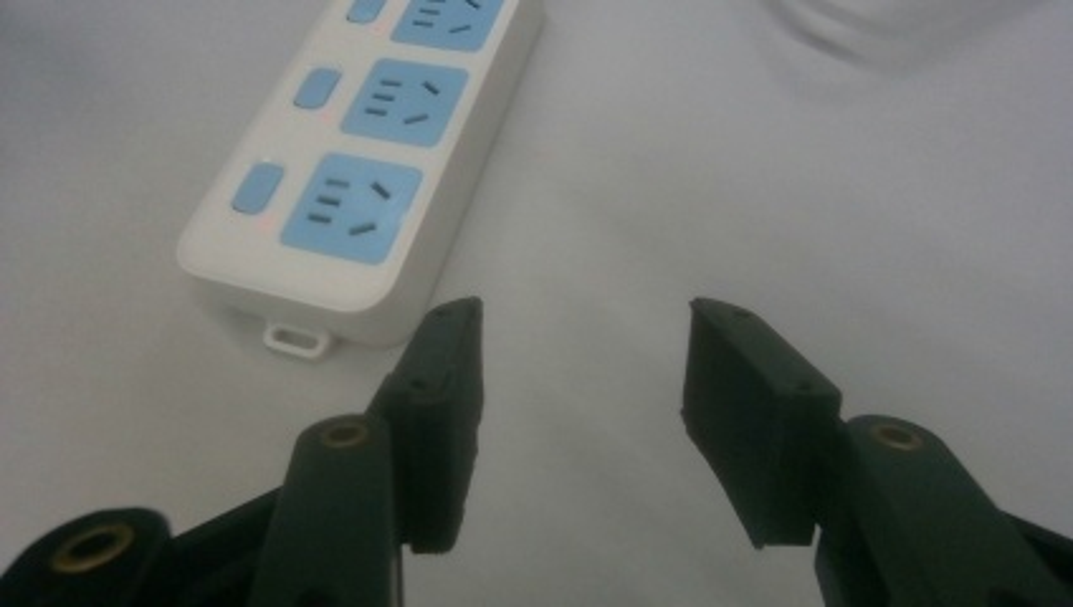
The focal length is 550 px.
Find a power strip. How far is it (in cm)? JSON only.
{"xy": [317, 236], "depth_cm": 15.8}
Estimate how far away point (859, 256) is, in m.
0.178
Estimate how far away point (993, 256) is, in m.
0.175
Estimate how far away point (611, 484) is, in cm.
15.4
